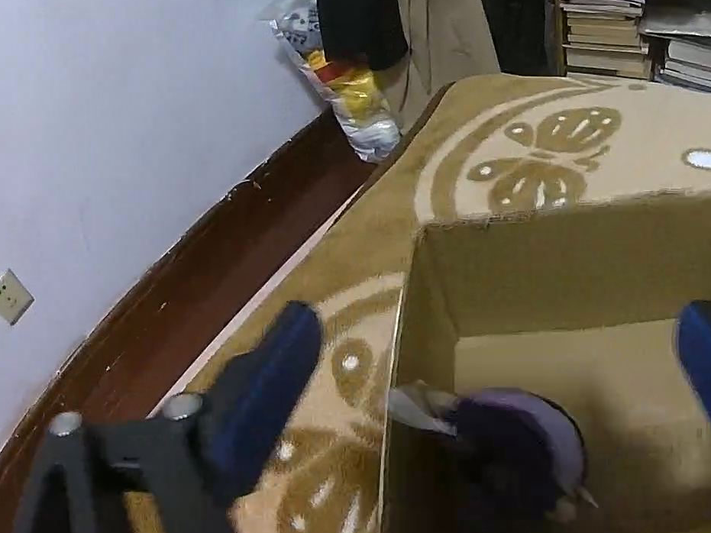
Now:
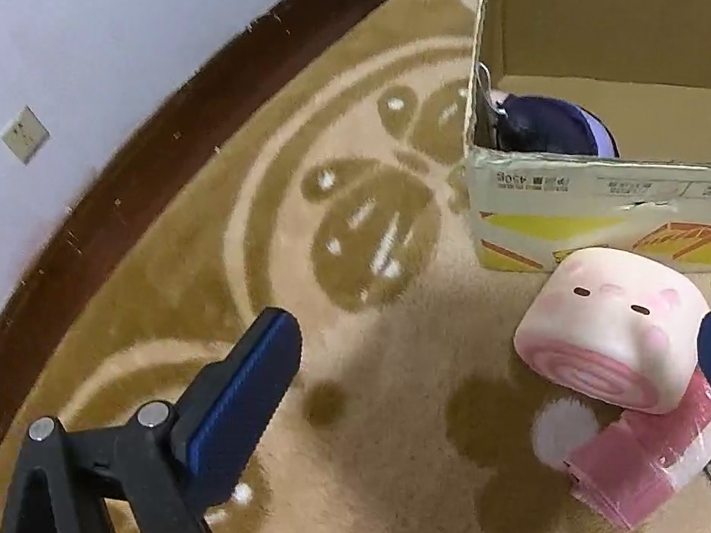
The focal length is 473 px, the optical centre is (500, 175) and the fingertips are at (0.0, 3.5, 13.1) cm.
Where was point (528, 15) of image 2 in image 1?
[476, 288]
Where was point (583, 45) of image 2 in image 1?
[545, 305]
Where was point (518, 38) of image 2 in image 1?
[468, 305]
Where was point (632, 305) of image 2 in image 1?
out of view
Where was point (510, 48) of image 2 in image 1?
[460, 315]
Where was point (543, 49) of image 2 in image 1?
[499, 310]
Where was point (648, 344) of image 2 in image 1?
out of view
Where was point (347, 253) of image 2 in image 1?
[312, 531]
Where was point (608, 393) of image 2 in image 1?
out of view
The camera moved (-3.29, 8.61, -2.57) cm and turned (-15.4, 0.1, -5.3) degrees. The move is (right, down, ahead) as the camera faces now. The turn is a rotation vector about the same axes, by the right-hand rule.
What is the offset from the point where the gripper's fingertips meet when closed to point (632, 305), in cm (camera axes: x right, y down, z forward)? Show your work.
Match in image 1: out of view, so can't triangulate
Estimated depth: about 17.6 cm
Right of the camera: about 5.2 cm
Down from the camera: about 5.1 cm
From the fingertips = (right, down, depth) - fingertips = (5.2, 5.1, 17.6) - (0.0, 3.5, 13.1) = (5.2, 1.6, 4.5) cm
Between the fingers? no
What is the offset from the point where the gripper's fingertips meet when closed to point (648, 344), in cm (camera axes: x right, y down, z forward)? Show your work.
Match in image 1: out of view, so can't triangulate
Estimated depth: about 16.6 cm
Right of the camera: about 5.7 cm
Down from the camera: about 6.4 cm
From the fingertips = (right, down, depth) - fingertips = (5.7, 6.4, 16.6) - (0.0, 3.5, 13.1) = (5.7, 2.9, 3.5) cm
Between the fingers? no
